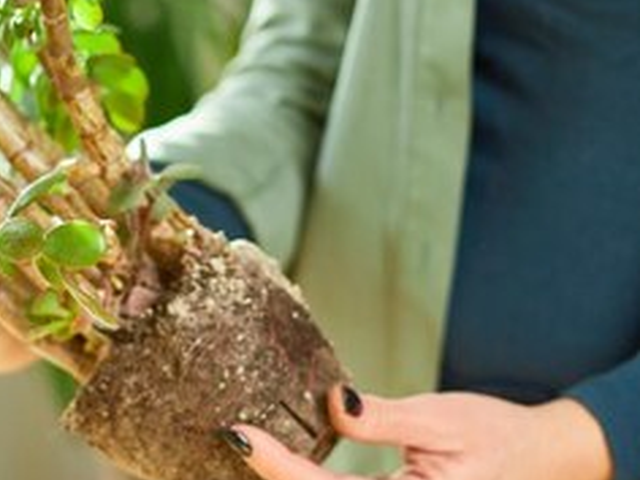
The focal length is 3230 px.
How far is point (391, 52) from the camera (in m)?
1.837
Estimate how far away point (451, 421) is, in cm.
153.0
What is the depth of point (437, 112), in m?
1.819
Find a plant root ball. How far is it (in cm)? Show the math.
Pixel: (212, 375)
Edge pixels: (115, 459), (302, 299)
Size in pixels = sqrt((302 - 115)**2 + (459 - 299)**2) = 246 px
Real size ~ 11.4 cm
Distance from the camera = focal length * real size / size in pixels = 3230 * 11.4 / 246 = 149.7 cm
